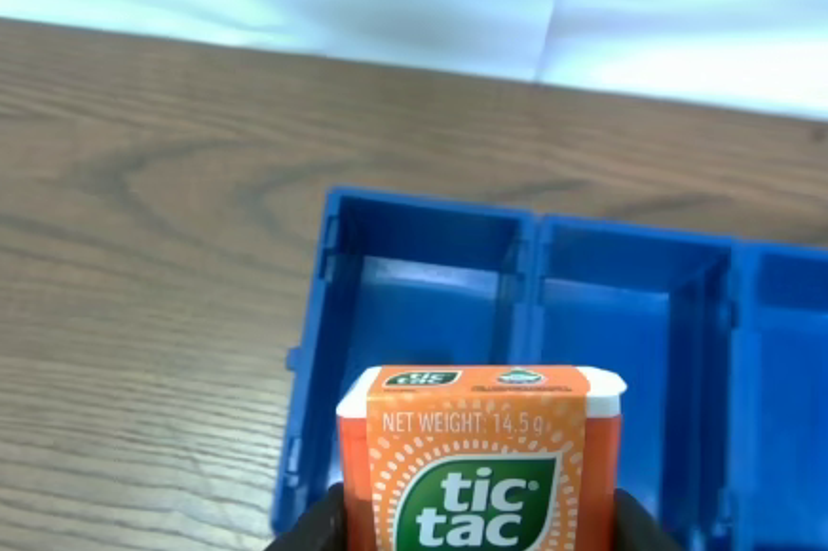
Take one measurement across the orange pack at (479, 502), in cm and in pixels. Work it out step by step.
True span ≈ 3.4 cm
Edges: (348, 502), (612, 502)
Span in pixels = 612 − 348 = 264 px
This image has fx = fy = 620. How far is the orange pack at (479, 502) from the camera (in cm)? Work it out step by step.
Depth = focal length × true span ÷ span in pixels = 620 × 3.4 ÷ 264 = 8.0 cm
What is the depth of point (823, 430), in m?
0.352
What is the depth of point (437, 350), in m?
0.352
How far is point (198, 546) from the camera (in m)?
0.325
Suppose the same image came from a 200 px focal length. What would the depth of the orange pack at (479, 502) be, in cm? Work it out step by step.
Depth = focal length × true span ÷ span in pixels = 200 × 3.4 ÷ 264 = 2.6 cm
